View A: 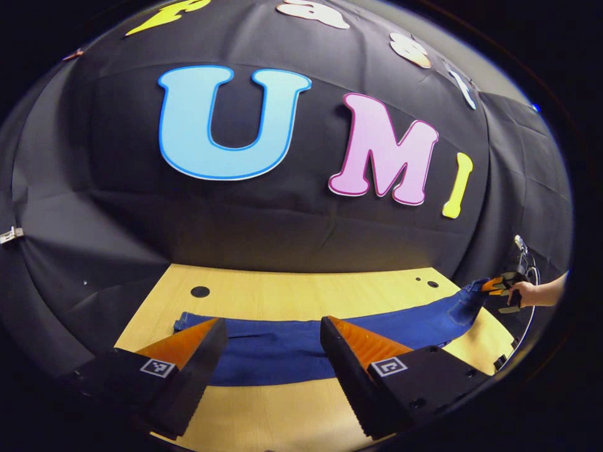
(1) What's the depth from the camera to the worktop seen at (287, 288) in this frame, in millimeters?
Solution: 547 mm
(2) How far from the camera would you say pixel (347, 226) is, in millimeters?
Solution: 527 mm
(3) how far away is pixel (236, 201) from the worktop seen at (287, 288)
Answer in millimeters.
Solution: 309 mm
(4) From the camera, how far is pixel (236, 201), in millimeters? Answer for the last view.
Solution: 429 mm
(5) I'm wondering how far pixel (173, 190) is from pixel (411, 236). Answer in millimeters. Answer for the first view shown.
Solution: 704 mm
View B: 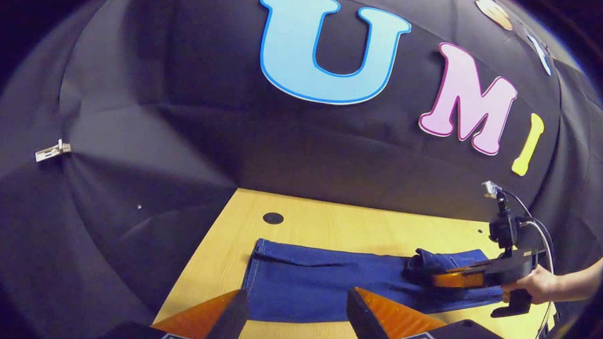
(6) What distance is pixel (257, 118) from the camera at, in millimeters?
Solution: 467 mm
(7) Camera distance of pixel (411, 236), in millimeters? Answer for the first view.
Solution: 605 mm
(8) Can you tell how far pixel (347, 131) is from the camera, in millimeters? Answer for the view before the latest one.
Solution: 391 mm
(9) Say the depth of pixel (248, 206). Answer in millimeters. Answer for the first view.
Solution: 442 mm
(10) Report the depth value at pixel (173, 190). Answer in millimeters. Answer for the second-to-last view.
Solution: 376 mm
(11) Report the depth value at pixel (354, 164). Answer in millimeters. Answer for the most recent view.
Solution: 533 mm
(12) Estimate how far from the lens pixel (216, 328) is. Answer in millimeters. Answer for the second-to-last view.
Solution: 127 mm
